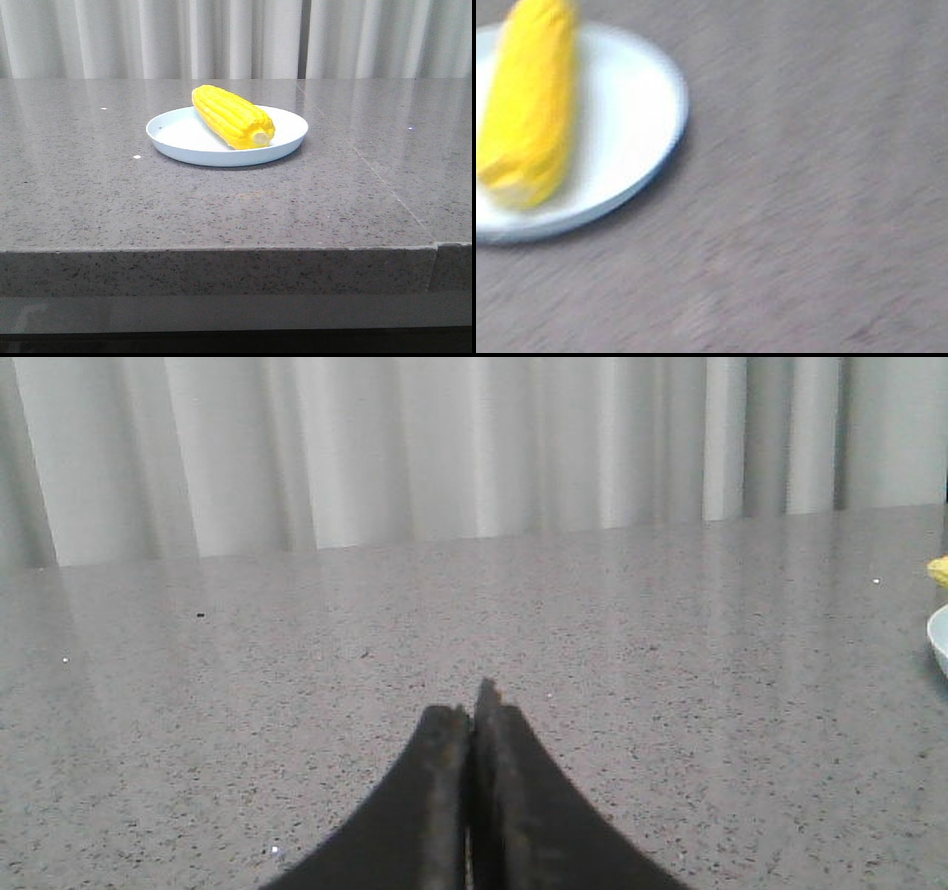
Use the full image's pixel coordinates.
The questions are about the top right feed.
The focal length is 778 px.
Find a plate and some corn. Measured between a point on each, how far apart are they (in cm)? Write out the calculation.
Plate: at (625, 110), depth ≈ 48.3 cm
Corn: at (527, 89), depth ≈ 42.4 cm
Gap across the image ≈ 4.9 cm
Depth gap = 48.3 − 42.4 = 5.9 cm
Distance = √(gap across the image² + depth gap²) = √(4.9² + 5.9²) = 7.7 cm
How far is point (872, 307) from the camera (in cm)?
38.1
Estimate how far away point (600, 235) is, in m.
0.415
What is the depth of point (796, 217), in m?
0.425
